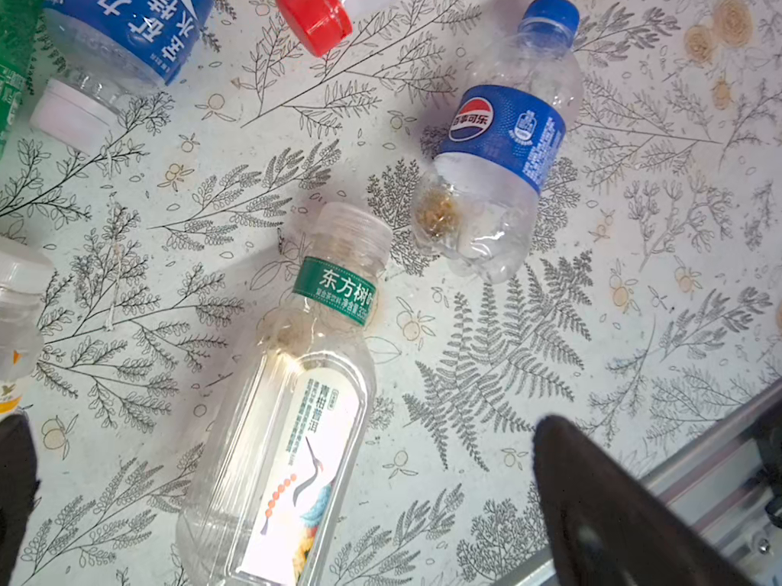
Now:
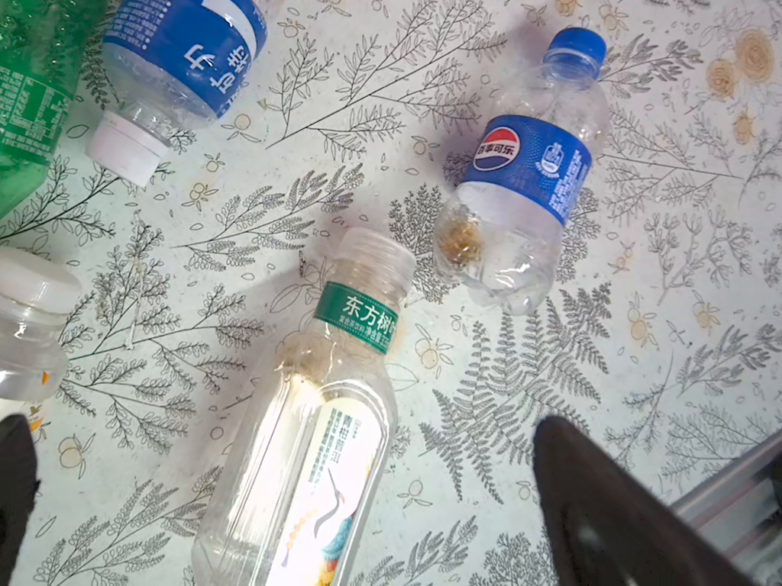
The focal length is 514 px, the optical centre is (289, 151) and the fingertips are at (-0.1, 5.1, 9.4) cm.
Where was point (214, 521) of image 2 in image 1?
[199, 496]
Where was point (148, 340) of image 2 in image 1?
[128, 321]
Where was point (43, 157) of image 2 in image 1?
out of view
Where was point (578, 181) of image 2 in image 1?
[552, 148]
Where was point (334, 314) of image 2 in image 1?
[311, 288]
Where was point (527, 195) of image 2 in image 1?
[501, 164]
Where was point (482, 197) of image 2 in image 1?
[458, 168]
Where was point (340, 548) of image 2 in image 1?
[320, 515]
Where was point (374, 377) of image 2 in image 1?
[353, 349]
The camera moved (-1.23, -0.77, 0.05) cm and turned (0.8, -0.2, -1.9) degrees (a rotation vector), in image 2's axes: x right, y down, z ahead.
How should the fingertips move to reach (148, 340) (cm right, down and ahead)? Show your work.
Match in image 1: (128, 321)
Lens distortion: small
Without the rotation = (128, 321) rotated by (-0.8, 0.2, 1.9) degrees = (124, 323)
Parallax in x = 124 − 148 = -24 px
Pixels from centre = 124 − 289 = -165 px
Depth = (focal length × move right − pixels from centre × move ahead) / parallax = (514 × (-1.23) − (-165) × 0.05) / (-24) = (-632.22 − (-8.25)) / (-24) = -623.97 / (-24) = 26.0 cm
Right of the camera ≈ -7.1 cm
Down from the camera ≈ 8.9 cm
From the fingertips = (right, down, depth) − fingertips = (-7.1, 8.9, 26.0) − (-0.1, 5.1, 9.4) = (-7.0, 3.8, 16.6) cm
Would the fingertips close on that exact spot? no
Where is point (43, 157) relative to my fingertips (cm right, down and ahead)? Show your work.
Match in image 1: out of view, so can't triangulate
Depth by eye ≈ 21.2 cm
Right of the camera = (x − centre x) × depth / focal length = (43 − 289) × 21.2 / 514 = -10.1 cm
Down from the camera = (y − centre y) × depth / focal length = (157 − 151) × 21.2 / 514 = 0.2 cm
From the fingertips = (right, down, depth) − fingertips = (-10.1, 0.2, 21.2) − (-0.1, 5.1, 9.4) = (-10.0, -4.9, 11.8) cm
Would the fingertips close on that exact spot? no
